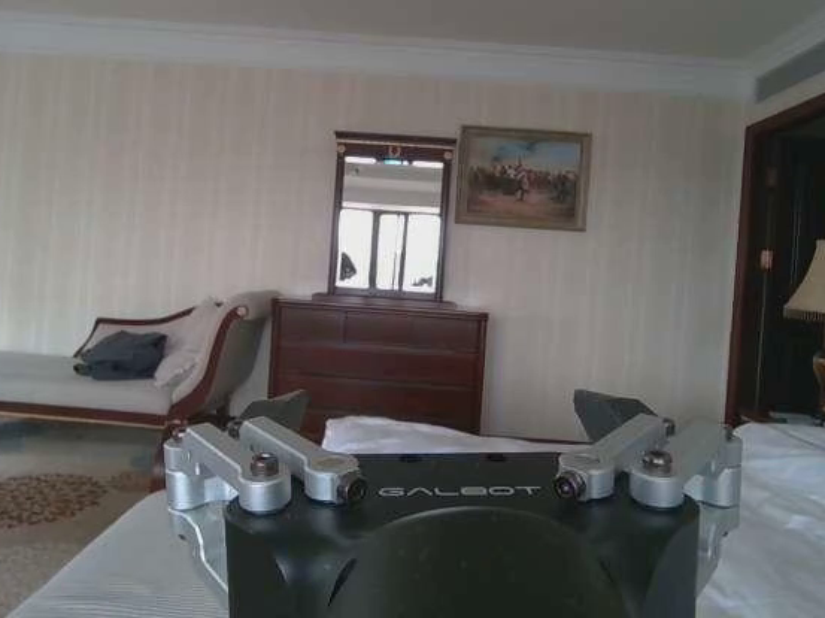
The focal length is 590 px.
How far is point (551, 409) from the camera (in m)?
3.603
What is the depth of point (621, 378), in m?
3.605
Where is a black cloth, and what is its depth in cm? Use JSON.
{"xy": [127, 356], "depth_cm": 303.9}
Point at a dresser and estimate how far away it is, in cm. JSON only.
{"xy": [379, 357], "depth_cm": 315.0}
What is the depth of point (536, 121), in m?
3.620
